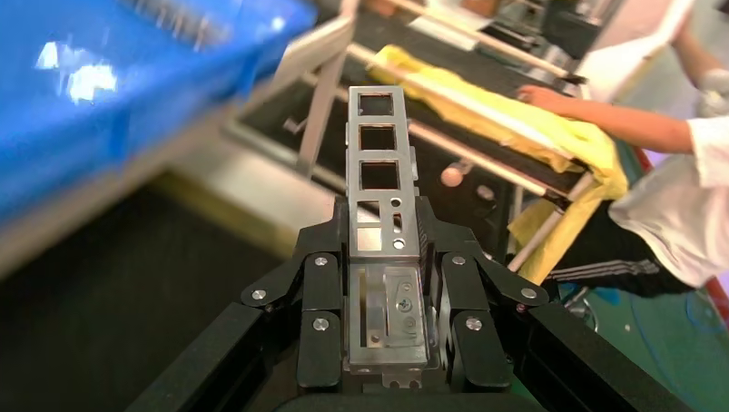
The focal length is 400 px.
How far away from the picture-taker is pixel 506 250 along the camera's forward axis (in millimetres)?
1318

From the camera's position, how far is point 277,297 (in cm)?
10.7

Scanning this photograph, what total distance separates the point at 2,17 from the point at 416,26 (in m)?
1.54

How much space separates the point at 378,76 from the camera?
1.02 metres

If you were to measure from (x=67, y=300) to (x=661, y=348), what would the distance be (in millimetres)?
2674

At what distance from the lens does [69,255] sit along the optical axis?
0.39 metres

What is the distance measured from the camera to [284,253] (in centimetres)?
47.9

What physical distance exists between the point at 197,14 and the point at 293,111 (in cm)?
123.5

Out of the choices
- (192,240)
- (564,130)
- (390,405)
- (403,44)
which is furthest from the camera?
(403,44)

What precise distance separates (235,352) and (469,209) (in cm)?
142.5

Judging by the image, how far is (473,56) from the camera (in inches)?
60.69

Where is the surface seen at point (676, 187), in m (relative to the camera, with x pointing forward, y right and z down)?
(1.062, 0.837, -0.050)

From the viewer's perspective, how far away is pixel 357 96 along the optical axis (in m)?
0.20

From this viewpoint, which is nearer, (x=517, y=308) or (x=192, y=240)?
(x=517, y=308)

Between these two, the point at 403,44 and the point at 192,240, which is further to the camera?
the point at 403,44

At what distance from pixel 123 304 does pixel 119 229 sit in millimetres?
98

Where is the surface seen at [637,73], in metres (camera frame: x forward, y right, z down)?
(1.637, 1.128, -0.550)

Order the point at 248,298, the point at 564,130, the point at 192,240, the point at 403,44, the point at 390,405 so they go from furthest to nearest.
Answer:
the point at 403,44, the point at 564,130, the point at 192,240, the point at 248,298, the point at 390,405

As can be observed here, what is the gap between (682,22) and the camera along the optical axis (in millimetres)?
1545

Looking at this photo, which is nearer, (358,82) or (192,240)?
(192,240)

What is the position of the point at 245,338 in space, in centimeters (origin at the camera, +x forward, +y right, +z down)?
(9.5, -2.9, 3.2)

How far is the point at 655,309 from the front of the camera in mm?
2365

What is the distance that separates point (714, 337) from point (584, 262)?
6.357 ft
